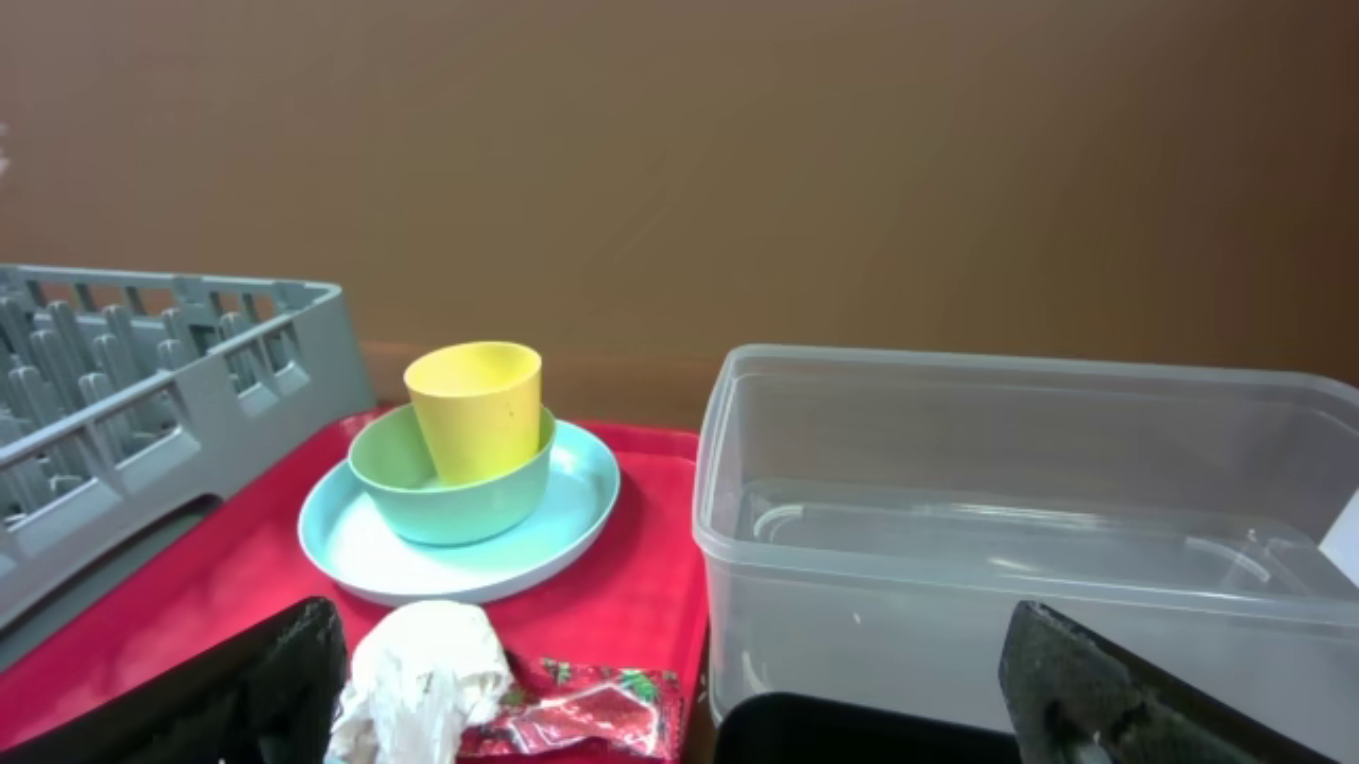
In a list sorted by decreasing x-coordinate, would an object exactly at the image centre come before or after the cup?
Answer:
Before.
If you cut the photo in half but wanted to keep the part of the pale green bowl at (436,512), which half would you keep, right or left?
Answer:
Left.
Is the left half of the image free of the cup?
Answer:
No.
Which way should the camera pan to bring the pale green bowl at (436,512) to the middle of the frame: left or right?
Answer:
Left.
